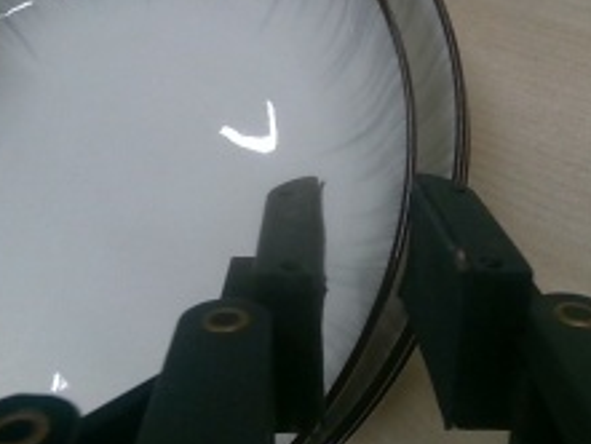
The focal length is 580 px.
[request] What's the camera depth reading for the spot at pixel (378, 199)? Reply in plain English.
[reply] 0.146 meters.
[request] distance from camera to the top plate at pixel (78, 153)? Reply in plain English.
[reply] The depth is 0.208 meters.
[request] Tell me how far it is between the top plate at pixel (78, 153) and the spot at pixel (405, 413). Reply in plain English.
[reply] Approximately 0.140 meters.
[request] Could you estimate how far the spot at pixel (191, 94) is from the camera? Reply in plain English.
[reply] That's 0.191 meters.
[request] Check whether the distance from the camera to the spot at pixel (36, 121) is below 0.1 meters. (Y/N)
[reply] N
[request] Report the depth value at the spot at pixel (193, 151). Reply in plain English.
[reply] Its depth is about 0.188 meters.
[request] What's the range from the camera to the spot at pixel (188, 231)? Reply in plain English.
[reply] About 0.184 meters from the camera.
